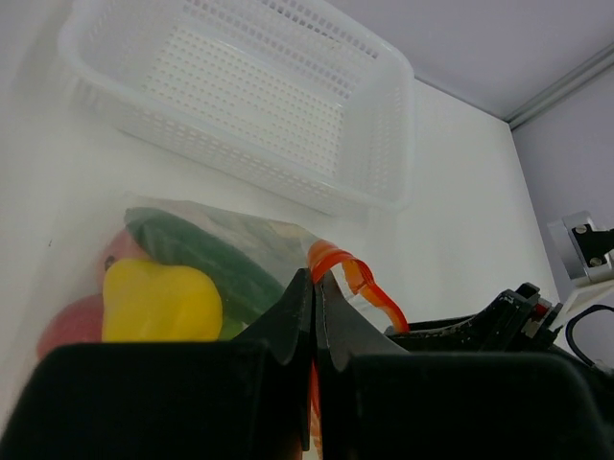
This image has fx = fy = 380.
Check if the point at 328,33 is closer to camera than the point at 51,282. Yes or no? No
Check if the point at 462,171 is closer to camera than the point at 73,249. Yes or no? No
Check if the point at 554,204 is closer to camera than the point at 423,155. Yes or no? No
Looking at this photo, what's the depth of the point at 57,308 in centimeters? 30.1 cm
how far away is the point at 423,155 from the point at 73,249
Report lengths in centimeters. 50.9 cm
